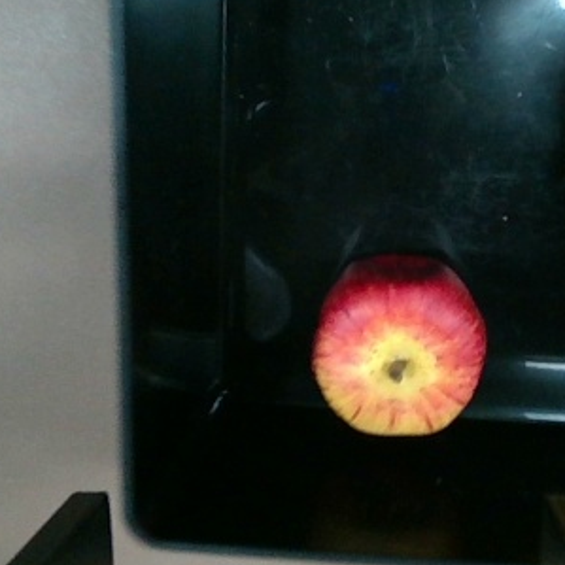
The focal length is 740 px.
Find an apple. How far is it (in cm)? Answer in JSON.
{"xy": [401, 346], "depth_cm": 26.6}
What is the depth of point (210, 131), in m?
0.302
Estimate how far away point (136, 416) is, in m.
0.247
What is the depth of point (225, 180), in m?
0.321
